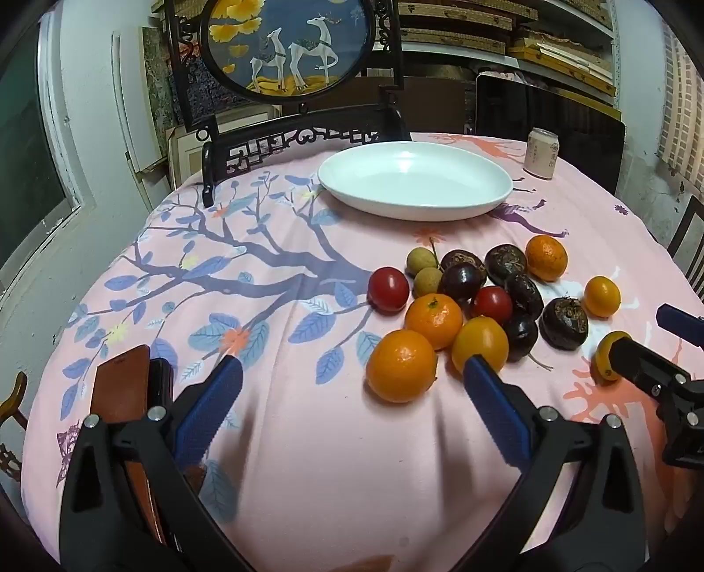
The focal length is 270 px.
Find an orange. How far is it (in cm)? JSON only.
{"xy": [401, 364], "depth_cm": 12.8}
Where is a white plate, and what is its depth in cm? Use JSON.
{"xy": [394, 179], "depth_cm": 35.8}
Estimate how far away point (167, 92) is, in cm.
94.7
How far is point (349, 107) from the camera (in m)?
0.426
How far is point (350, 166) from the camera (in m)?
0.381
